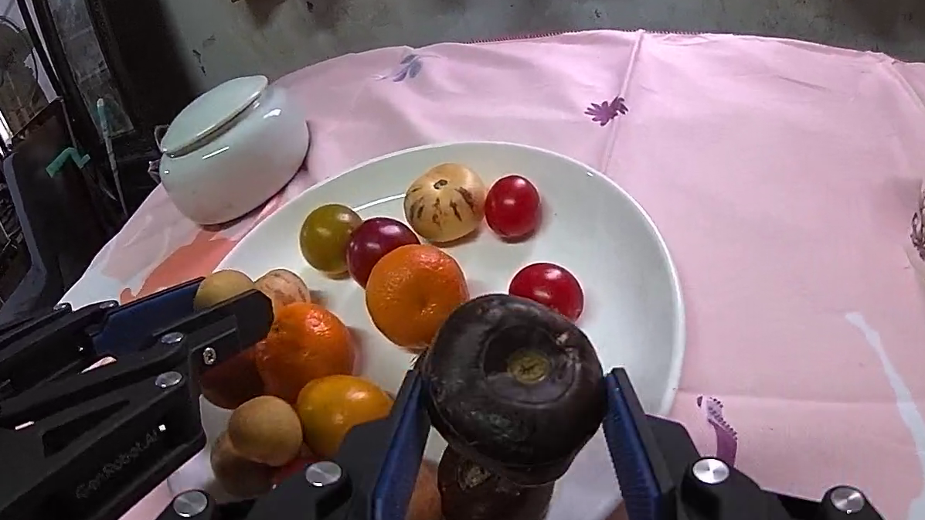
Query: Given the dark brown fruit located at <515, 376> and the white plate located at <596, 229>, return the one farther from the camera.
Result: the white plate
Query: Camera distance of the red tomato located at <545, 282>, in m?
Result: 0.195 m
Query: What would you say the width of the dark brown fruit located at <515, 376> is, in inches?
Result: 1.7 in
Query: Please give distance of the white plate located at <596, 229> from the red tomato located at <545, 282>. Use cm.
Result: 4.8 cm
